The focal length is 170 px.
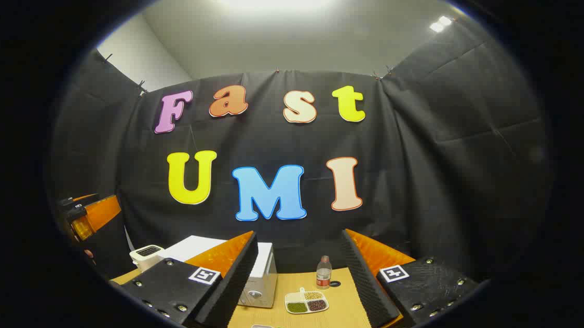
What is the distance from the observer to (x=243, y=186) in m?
0.777

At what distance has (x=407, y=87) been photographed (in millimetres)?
678

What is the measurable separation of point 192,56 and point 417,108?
2.610 meters

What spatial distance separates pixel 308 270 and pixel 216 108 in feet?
3.695

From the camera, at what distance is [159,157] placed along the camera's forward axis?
2.439ft

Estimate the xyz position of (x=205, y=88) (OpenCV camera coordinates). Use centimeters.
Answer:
(-54.9, -53.7, 84.8)

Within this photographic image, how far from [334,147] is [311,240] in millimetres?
558

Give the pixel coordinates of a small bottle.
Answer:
[323, 273]

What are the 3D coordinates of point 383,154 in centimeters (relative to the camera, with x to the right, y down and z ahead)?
(50.1, -5.8, 80.7)

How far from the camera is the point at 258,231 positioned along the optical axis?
2.448 feet

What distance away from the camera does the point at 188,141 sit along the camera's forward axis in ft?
2.561

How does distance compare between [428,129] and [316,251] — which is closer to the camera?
[428,129]

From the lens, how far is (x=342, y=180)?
80.4cm

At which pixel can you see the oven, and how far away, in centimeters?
[259,279], 37.1 centimeters

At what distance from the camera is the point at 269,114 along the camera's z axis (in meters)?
0.847

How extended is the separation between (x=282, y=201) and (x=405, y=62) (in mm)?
1180

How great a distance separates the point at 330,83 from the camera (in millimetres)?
923

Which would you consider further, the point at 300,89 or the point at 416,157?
the point at 300,89

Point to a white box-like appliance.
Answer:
[146, 256]
